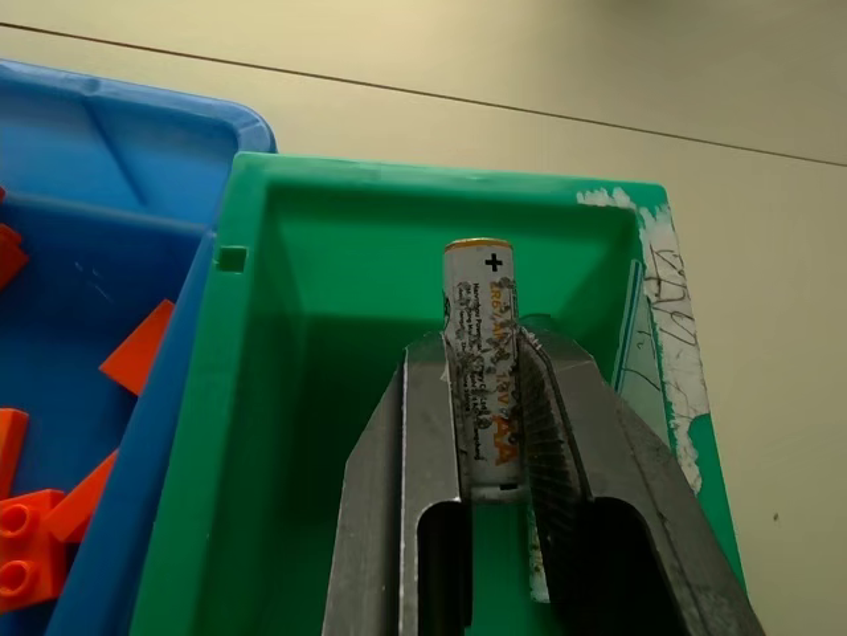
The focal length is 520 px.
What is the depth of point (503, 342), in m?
0.091
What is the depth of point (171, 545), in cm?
9.1
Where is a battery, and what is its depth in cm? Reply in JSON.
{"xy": [481, 294], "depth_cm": 9.4}
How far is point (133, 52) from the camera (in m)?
0.249
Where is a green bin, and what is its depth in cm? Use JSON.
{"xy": [322, 330], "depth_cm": 17.5}
